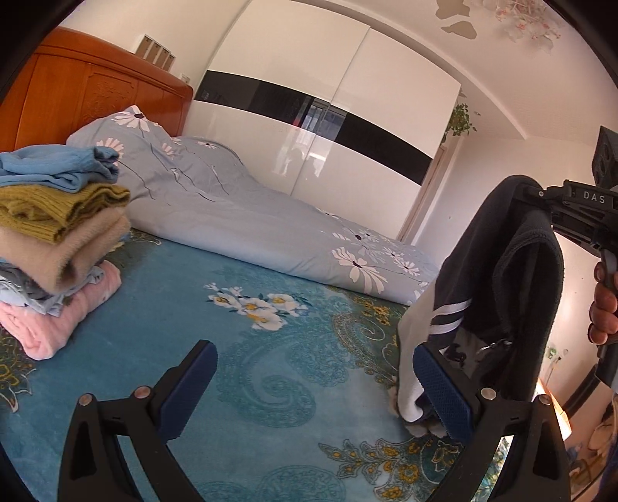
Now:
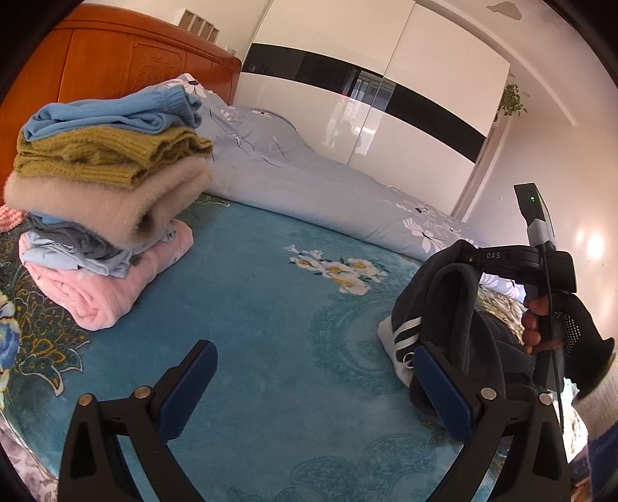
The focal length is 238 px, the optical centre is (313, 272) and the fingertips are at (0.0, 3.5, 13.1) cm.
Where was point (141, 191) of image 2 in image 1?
[61, 246]
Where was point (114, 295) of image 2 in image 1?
[51, 331]
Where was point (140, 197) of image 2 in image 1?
[60, 252]
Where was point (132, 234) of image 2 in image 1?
[57, 283]
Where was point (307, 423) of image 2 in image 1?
[205, 451]
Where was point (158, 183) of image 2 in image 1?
[75, 238]
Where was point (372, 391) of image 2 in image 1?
[272, 424]
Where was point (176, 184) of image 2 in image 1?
[91, 237]
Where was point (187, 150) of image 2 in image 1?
[104, 202]
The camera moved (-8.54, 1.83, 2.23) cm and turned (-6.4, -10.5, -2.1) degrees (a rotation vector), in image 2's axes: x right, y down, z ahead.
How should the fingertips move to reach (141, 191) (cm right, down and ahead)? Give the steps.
Match in image 1: (61, 246)
Lens distortion: too large to triangulate
Estimated depth ≈ 16.7 cm
Right of the camera ≈ -15.8 cm
Down from the camera ≈ -7.4 cm
From the fingertips = (right, down, depth) − fingertips = (-15.8, -7.4, 16.7) − (0.0, 3.5, 13.1) = (-15.8, -10.9, 3.6) cm
Is that point where the fingertips would close? no
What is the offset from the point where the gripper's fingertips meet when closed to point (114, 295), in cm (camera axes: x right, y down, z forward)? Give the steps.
Match in image 1: (51, 331)
Lens distortion: too large to triangulate
Estimated depth ≈ 19.4 cm
Right of the camera ≈ -22.1 cm
Down from the camera ≈ 2.6 cm
From the fingertips = (right, down, depth) − fingertips = (-22.1, 2.6, 19.4) − (0.0, 3.5, 13.1) = (-22.1, -0.9, 6.3) cm
Is that point where the fingertips would close? no
